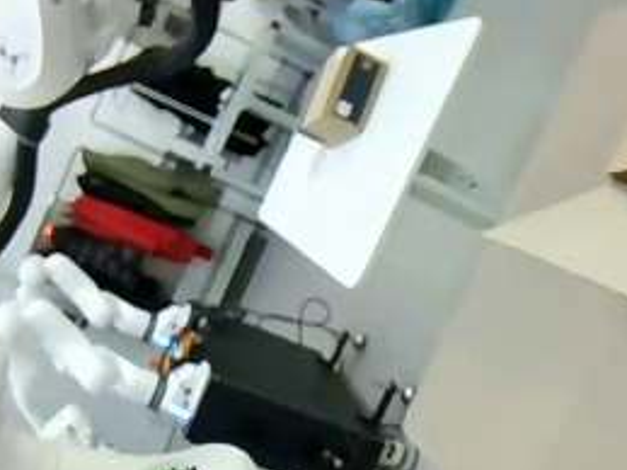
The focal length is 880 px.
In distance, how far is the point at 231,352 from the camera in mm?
3194

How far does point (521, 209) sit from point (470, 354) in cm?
19.1

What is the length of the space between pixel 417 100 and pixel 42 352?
1.89 metres

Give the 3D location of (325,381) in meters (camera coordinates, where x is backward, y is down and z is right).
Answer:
(-3.522, 0.589, 0.044)

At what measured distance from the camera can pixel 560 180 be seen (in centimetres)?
100.4

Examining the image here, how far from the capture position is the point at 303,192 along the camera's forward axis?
7.910ft

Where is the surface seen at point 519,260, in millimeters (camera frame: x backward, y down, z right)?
(-1011, 29, 240)

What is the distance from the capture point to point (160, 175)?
555.1 cm

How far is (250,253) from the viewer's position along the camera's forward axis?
6043 mm

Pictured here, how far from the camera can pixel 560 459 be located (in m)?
0.78

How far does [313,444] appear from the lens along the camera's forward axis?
295.8 centimetres

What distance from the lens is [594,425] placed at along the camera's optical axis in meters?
0.75

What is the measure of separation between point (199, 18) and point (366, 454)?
102.73 inches

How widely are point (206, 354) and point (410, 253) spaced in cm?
113.7

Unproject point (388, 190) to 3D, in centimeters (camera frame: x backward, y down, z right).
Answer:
(-183.3, -9.4, 15.5)

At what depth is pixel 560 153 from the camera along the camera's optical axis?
1030 mm
